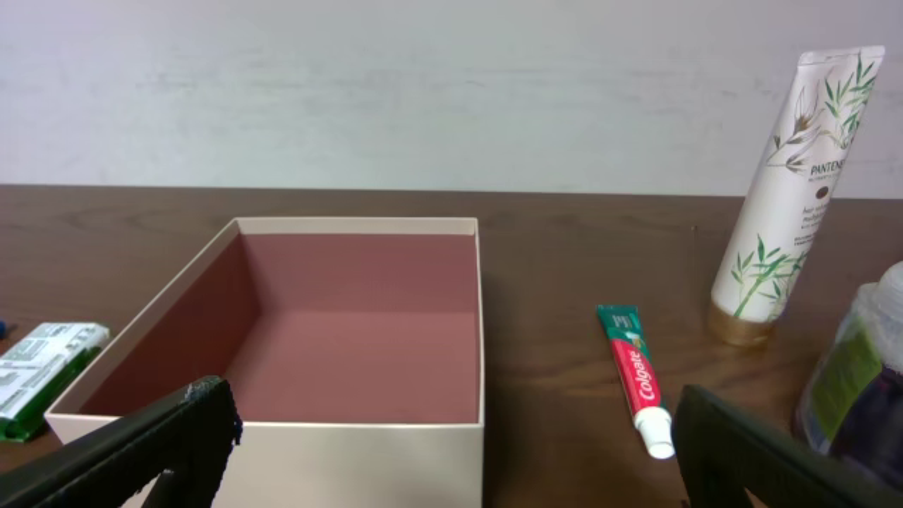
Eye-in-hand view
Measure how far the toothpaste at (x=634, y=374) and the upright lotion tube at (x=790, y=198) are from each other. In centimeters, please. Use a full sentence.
distance from the toothpaste at (x=634, y=374) to the upright lotion tube at (x=790, y=198) is roughly 15.1 centimeters

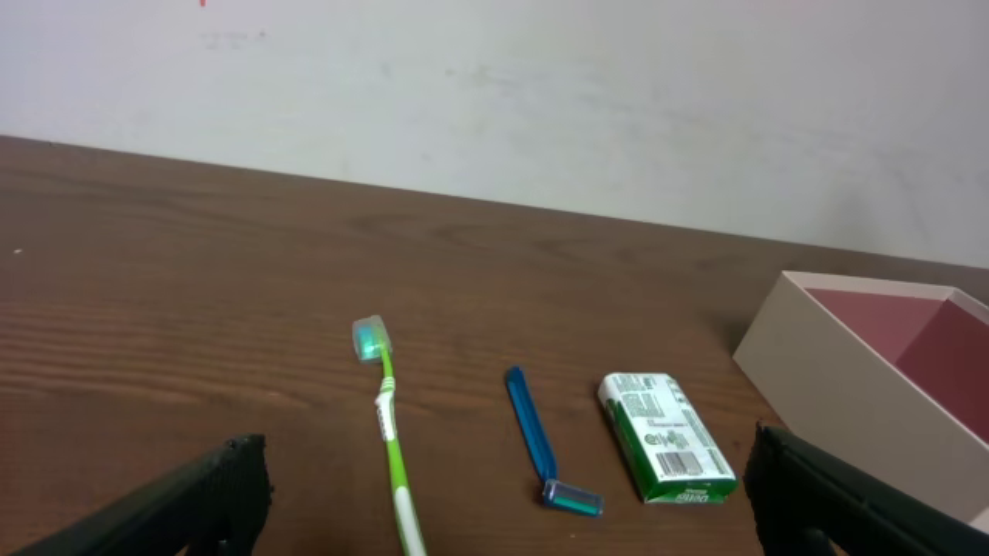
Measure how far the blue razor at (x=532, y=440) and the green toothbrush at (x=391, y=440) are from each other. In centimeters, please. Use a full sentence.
distance from the blue razor at (x=532, y=440) to the green toothbrush at (x=391, y=440) is roughly 8.5 centimeters

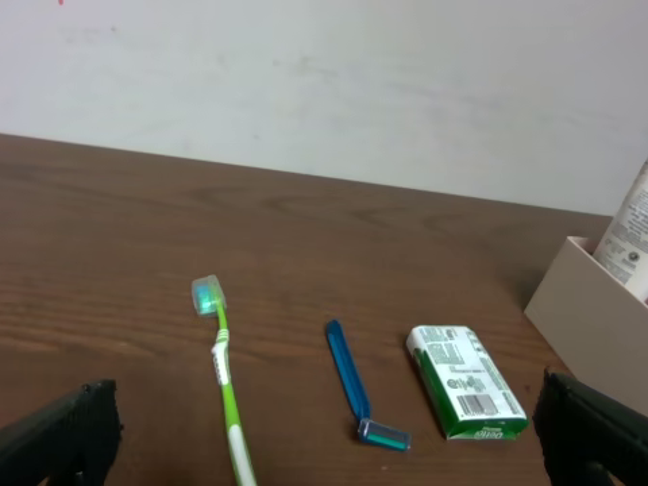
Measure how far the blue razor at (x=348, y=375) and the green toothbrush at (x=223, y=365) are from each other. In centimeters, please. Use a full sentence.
distance from the blue razor at (x=348, y=375) to the green toothbrush at (x=223, y=365) is roughly 8.9 centimeters

